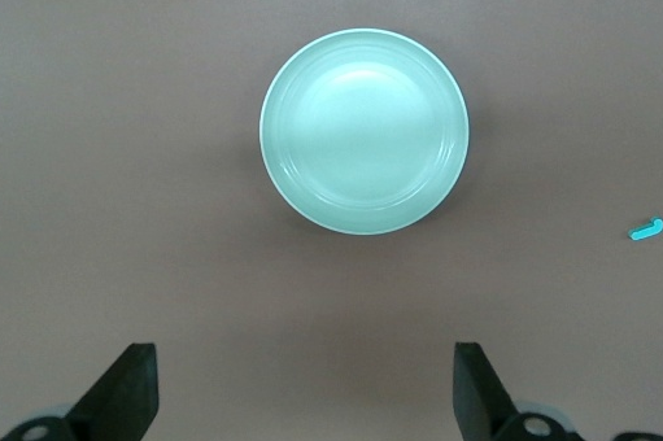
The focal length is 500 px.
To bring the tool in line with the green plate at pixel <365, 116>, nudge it right.
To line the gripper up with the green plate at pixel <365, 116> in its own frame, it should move 35 mm to the right and 80 mm up.
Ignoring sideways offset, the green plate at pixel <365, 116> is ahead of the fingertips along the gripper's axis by 335 mm.
